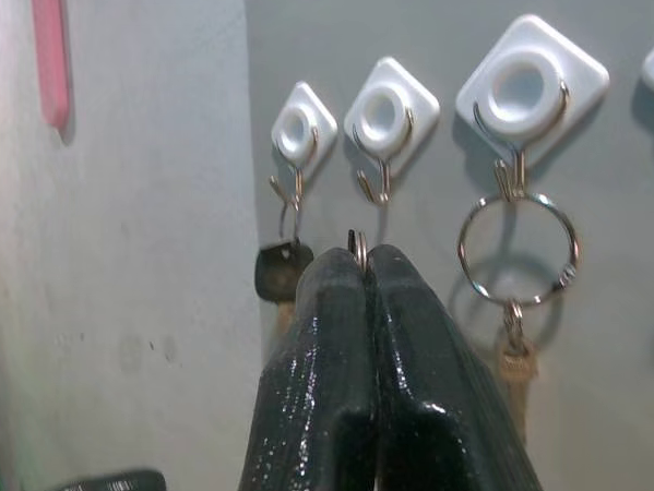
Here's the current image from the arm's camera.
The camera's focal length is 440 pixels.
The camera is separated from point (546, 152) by 14.0 cm.
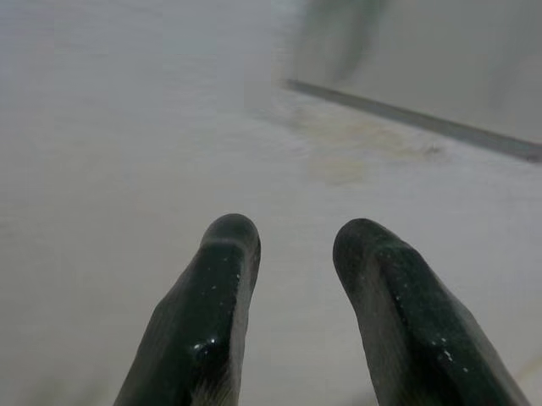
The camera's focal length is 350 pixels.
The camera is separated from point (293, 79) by 17.0 cm.
